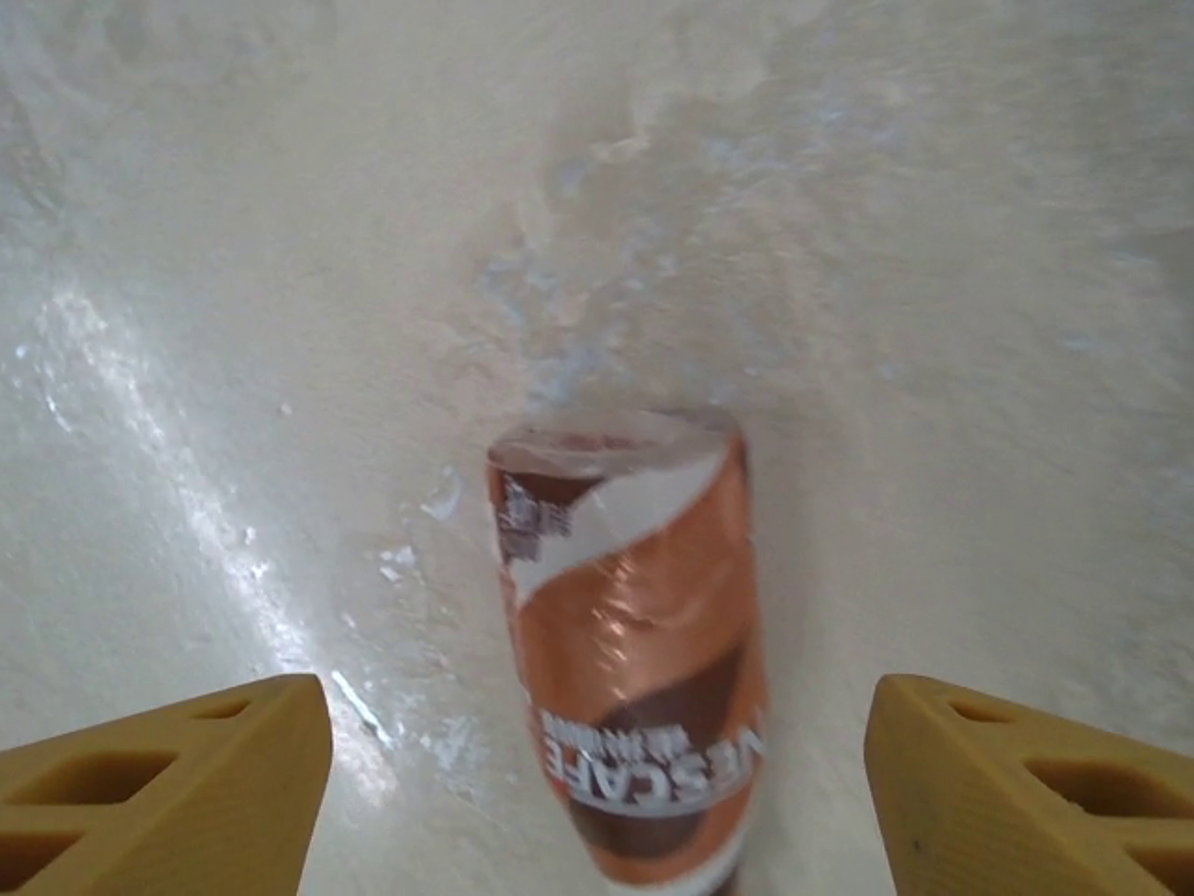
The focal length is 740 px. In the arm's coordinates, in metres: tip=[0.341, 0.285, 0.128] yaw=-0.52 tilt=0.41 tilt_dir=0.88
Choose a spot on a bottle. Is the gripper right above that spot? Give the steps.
Bottle: at (631, 628)
Where the gripper would land: (581, 605)
Error right in the picture ≈ 0.009 m
Error up in the picture ≈ -0.004 m
Picture right, in the arm's axes = (cos(yaw), sin(yaw)) = (cos(-0.52), sin(-0.52)) = (0.868, -0.497)
Picture up, in the arm's axes = (-sin(yaw), cos(yaw)) = (0.497, 0.868)
Move = error right × picture right + error up × picture up = 0.009 × (0.868, -0.497) + (-0.004) × (0.497, 0.868) = (0.006, -0.008) m
Target = tip + move = (0.341, 0.285) + (0.006, -0.008) = (0.347, 0.277) m
Distance to move = √(0.006² + (-0.008)²) = 0.010 m
Lined up (within 0.02 m)? 0.010 < 0.02, so yes
